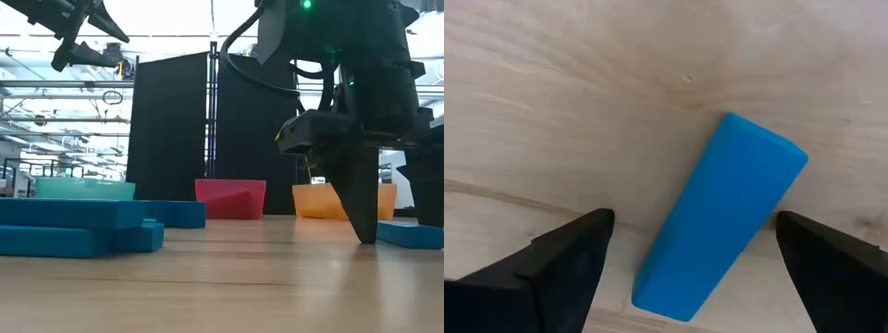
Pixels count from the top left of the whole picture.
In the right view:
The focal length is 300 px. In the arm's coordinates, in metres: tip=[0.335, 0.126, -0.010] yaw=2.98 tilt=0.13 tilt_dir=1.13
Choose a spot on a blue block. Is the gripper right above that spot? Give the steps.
Blue block: at (721, 213)
Spot straight below the gripper: (696, 219)
Error right in the picture: about 0.006 m
Error up in the picture: about 0.014 m
Picture right, in the arm's axes = (cos(yaw), sin(yaw)) = (cos(2.98), sin(2.98)) = (-0.987, 0.161)
Picture up, in the arm's axes = (-sin(yaw), cos(yaw)) = (-0.161, -0.987)
Move = error right * picture right + error up * picture up = 0.006 * (-0.987, 0.161) + 0.014 * (-0.161, -0.987) = (-0.008, -0.013) m
New position = tip + move = (0.335, 0.126) + (-0.008, -0.013) = (0.327, 0.113) m
Distance to move = sqrt((-0.008)^2 + (-0.013)^2) = 0.015 m
Lined up (within 0.02 m)? 0.015 < 0.02, so yes
